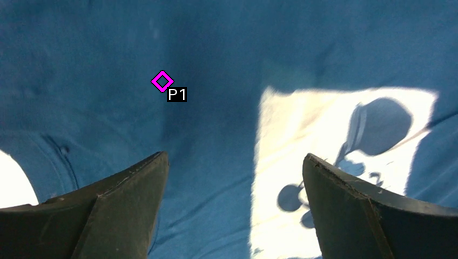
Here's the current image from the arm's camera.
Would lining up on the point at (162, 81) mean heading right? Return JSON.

{"value": false}

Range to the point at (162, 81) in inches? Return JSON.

{"value_in": 6.2}

